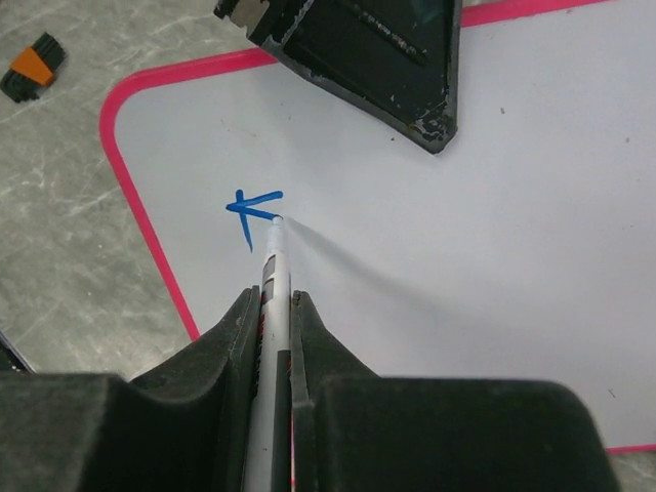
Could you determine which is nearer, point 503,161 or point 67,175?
point 503,161

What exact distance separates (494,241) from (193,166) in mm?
135

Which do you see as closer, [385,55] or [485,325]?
[385,55]

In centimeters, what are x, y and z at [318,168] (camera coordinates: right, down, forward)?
(-0.4, -3.1, 17.9)

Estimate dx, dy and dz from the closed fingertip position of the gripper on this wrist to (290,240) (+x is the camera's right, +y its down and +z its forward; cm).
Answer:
(0.0, -2.1, 4.9)

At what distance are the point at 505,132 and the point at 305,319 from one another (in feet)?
0.376

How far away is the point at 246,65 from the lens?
0.509 feet

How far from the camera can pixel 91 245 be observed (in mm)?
399

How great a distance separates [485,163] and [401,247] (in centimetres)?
5.0

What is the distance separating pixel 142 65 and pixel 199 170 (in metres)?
0.332

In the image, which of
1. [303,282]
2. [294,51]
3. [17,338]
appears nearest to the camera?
[294,51]

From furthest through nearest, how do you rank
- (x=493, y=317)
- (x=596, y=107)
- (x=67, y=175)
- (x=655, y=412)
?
1. (x=67, y=175)
2. (x=655, y=412)
3. (x=493, y=317)
4. (x=596, y=107)

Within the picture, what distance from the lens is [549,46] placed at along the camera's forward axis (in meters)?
0.159

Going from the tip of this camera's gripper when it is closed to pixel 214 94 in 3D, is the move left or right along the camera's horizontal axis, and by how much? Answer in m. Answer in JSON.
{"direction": "left", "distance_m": 0.024}

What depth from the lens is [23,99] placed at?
1.426 feet

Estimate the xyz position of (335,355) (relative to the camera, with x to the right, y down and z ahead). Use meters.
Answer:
(0.001, 0.022, 0.092)

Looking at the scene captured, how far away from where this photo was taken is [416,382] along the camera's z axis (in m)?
0.034

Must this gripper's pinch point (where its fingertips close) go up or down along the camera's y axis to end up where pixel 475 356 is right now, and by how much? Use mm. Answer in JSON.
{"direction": "down", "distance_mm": 42}

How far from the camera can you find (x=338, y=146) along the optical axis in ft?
0.572

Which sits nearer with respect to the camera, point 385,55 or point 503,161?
point 385,55

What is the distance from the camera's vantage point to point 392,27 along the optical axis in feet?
0.465

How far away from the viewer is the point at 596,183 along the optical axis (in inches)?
7.55

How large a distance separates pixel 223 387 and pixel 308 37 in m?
0.106

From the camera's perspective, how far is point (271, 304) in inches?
5.12

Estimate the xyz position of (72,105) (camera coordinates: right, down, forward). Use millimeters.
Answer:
(-261, -144, 432)

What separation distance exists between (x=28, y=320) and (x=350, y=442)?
0.454m

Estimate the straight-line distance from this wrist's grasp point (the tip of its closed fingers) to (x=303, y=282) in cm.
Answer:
6.3
